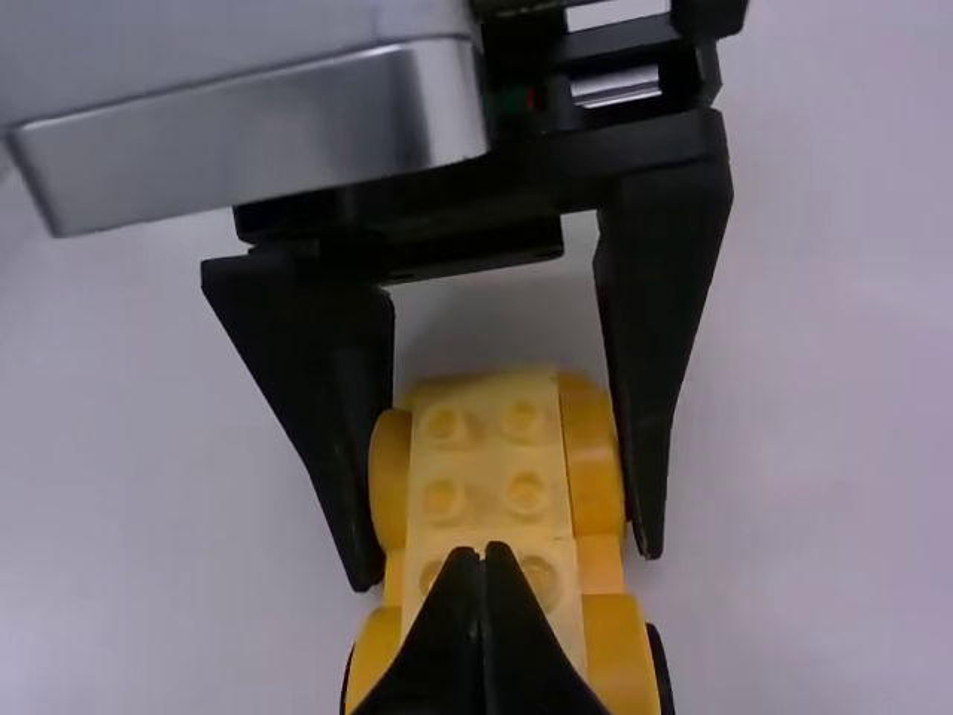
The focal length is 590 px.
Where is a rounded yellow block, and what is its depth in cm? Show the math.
Position in the image: (389, 458)
Opposite edges: (384, 550), (392, 410)
Apparent span = √((392 − 384)² + (550 − 410)²) = 140 px
True span ≈ 3.1 cm
Depth = focal length × true span / apparent span = 590 × 3.1 / 140 = 13.1 cm
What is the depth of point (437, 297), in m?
0.192
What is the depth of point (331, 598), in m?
0.142
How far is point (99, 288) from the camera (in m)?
0.212
